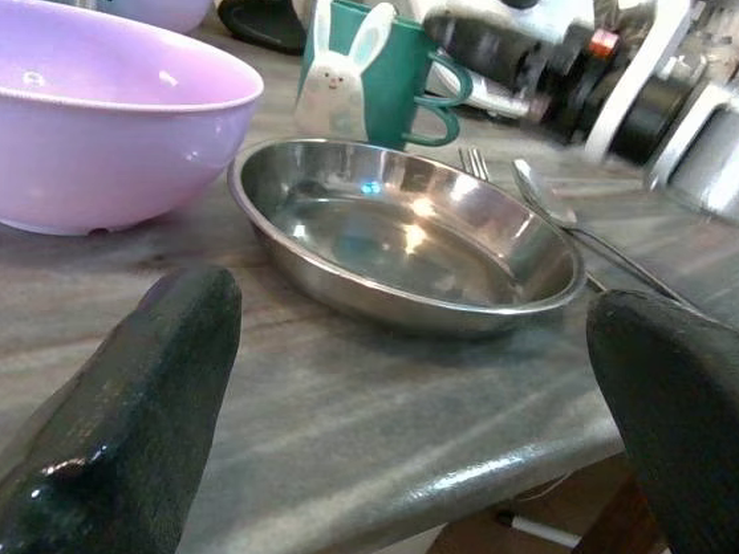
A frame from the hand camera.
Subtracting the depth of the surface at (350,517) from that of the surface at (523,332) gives 9.4 cm.
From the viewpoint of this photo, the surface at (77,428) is 5.9 cm away.
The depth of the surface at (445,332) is 20.5 cm.
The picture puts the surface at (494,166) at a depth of 46.0 cm.
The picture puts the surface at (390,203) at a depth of 29.4 cm.
